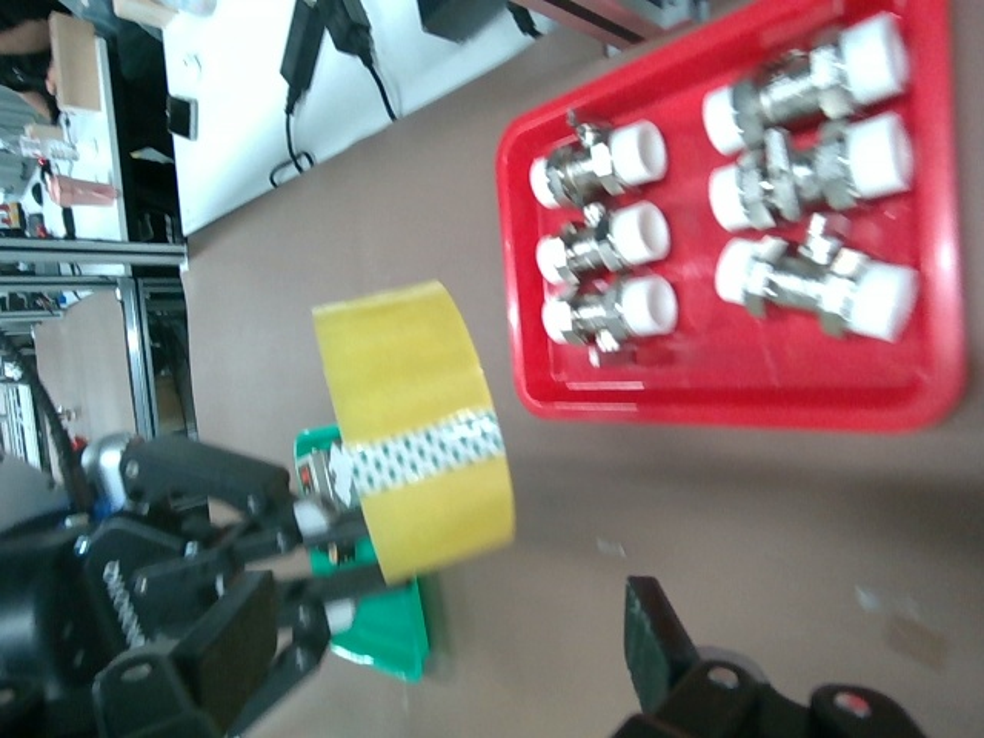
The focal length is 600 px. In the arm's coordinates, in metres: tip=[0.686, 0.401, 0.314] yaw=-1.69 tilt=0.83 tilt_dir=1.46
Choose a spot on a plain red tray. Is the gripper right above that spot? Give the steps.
Plain red tray: pixel (729, 368)
Spot straight below the gripper: (823, 426)
Gap right in the image ~ -0.071 m
Gap up in the image ~ 0.028 m
Image right, in the arm's axes = (cos(yaw), sin(yaw)) = (cos(-1.69), sin(-1.69)) = (-0.119, -0.993)
Image up, in the arm's axes = (-sin(yaw), cos(yaw)) = (0.993, -0.119)
Move = gap right * image right + gap up * image up = -0.071 * (-0.119, -0.993) + 0.028 * (0.993, -0.119) = (0.036, 0.067) m
New position = tip + move = (0.686, 0.401) + (0.036, 0.067) = (0.722, 0.468) m
Distance to move = sqrt(0.036**2 + 0.067**2) = 0.076 m
Lined up (within 0.02 m)? 0.076 >= 0.02, so no
